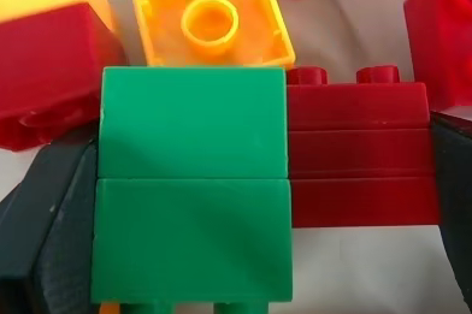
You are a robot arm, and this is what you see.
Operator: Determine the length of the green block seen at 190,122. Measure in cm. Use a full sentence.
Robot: Based on the photo, the length of the green block seen at 190,122 is estimated at 3.3cm.
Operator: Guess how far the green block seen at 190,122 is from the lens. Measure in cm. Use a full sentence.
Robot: The range from the camera to the green block seen at 190,122 is 8.4cm.
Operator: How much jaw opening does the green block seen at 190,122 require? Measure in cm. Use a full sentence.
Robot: For the green block seen at 190,122, the width is 1.9cm.
